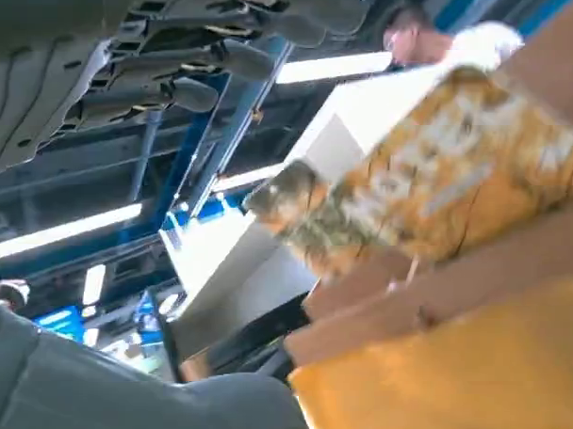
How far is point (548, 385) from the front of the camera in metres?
0.100

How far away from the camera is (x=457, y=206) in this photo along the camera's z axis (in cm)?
10.1

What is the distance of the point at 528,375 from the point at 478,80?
75 millimetres

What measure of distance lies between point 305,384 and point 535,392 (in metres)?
0.113

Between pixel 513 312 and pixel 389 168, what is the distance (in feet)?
0.156

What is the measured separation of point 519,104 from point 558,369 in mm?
64

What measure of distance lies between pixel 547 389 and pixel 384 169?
6.7 cm

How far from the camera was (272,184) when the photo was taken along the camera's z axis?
17.3 centimetres

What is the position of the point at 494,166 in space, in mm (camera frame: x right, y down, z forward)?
(45, -10, 90)

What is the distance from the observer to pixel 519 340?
0.337 feet

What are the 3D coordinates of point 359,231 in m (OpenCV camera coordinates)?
(0.029, 0.007, 0.166)

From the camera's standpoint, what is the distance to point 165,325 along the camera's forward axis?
3.635 ft

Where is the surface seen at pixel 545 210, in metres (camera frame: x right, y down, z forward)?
(0.058, -0.001, 0.092)

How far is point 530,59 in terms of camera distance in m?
0.188

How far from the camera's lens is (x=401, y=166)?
0.099m

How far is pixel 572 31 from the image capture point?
0.175 metres

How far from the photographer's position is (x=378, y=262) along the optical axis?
0.167 m
